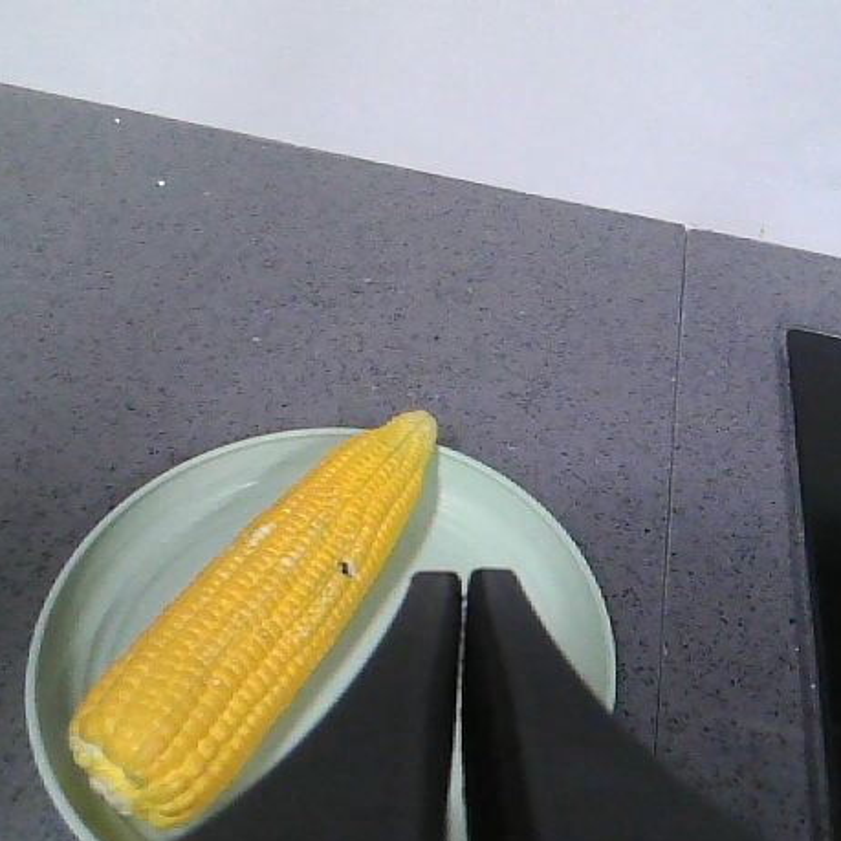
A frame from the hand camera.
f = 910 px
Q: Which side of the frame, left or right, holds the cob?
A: left
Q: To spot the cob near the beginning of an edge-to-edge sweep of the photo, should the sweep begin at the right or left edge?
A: left
